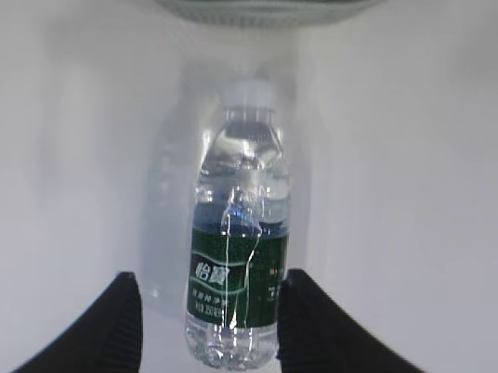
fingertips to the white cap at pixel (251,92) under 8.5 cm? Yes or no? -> no
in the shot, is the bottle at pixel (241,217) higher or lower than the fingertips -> higher
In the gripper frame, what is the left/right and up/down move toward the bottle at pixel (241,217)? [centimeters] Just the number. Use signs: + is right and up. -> +2.2, -5.0
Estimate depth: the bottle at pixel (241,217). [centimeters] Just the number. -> 26.1
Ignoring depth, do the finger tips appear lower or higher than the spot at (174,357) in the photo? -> higher
